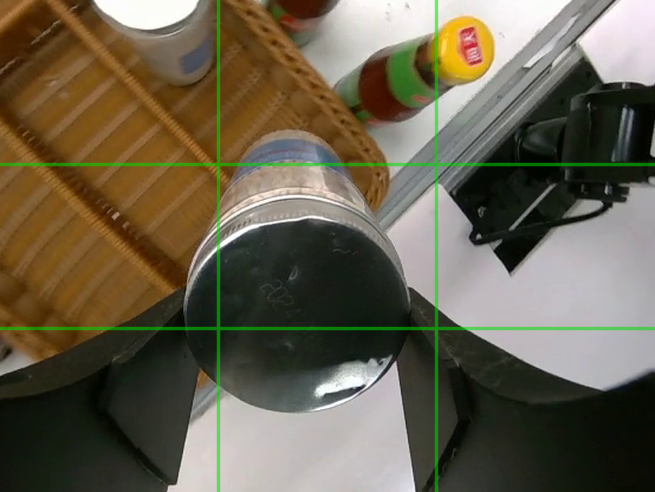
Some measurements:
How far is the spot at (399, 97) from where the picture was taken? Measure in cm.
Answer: 29.8
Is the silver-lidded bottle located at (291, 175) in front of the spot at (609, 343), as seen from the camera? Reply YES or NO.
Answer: YES.
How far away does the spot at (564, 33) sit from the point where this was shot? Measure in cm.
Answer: 46.9
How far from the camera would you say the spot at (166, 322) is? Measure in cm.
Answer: 10.9
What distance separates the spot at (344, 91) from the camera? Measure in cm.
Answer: 36.6
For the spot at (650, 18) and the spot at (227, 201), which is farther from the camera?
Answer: spot at (650, 18)
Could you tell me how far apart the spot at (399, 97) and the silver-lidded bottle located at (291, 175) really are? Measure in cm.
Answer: 18.2
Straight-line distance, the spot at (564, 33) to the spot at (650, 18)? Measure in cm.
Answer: 10.4
